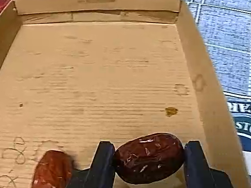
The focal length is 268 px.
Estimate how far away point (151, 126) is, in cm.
21.0
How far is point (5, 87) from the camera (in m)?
0.228
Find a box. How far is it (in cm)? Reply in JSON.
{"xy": [92, 3], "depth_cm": 29.7}
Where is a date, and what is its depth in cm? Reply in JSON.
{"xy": [149, 158], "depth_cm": 11.0}
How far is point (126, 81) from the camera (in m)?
0.244
